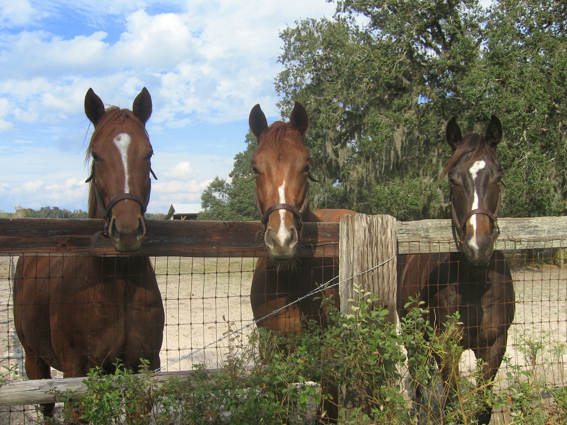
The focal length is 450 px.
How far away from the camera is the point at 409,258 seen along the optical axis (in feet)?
12.5

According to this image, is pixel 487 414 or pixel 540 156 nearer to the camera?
pixel 487 414

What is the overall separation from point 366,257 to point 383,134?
12.7 metres

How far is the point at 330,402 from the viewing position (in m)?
3.04

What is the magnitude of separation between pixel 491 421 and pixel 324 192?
1779 centimetres

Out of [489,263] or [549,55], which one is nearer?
[489,263]

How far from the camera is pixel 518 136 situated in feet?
41.5

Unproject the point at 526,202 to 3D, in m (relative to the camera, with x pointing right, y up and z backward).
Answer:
(7.35, 0.32, -13.43)

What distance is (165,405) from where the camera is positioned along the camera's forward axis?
7.20 ft

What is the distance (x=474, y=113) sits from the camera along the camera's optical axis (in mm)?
13054

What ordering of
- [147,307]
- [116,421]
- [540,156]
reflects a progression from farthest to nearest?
[540,156], [147,307], [116,421]

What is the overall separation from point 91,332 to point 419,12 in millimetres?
15403

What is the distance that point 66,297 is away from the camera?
8.99ft

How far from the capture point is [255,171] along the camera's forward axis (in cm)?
282

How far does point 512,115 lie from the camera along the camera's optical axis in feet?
39.6

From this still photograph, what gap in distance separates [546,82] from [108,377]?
13.9m

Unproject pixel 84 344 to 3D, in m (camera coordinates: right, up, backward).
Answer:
(-1.17, -0.78, -2.70)

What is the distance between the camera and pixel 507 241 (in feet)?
10.2

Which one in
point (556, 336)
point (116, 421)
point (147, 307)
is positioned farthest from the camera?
point (556, 336)

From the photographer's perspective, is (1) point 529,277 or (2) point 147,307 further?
(1) point 529,277

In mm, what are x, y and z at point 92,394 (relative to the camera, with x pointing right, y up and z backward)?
(-925, -881, -2210)

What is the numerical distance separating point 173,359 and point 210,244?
10.8 feet

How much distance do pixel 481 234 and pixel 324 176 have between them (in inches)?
731
